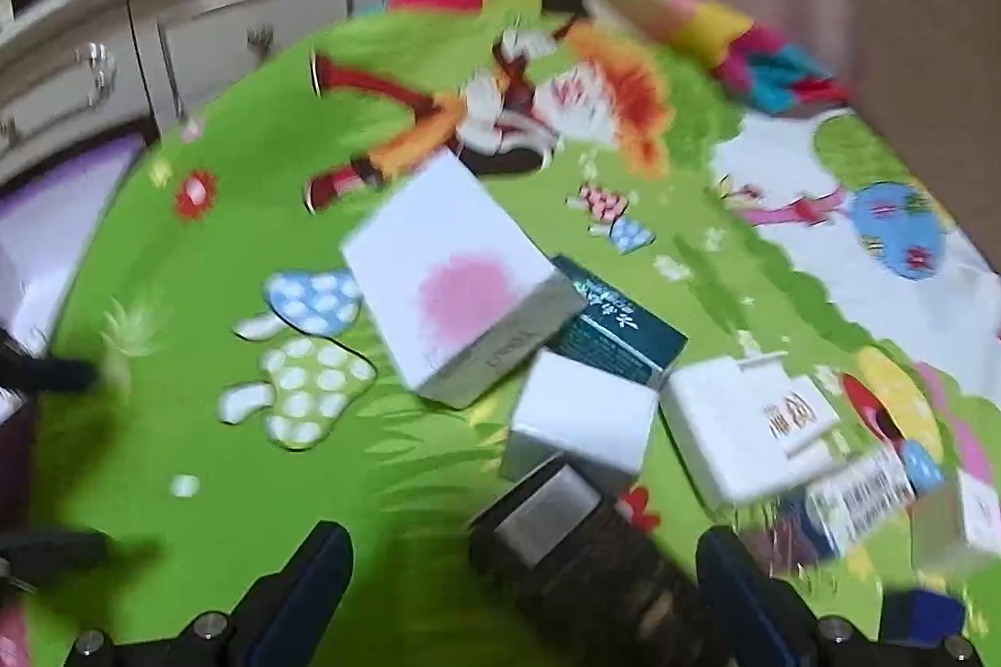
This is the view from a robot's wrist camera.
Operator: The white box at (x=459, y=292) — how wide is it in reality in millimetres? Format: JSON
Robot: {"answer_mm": 64}
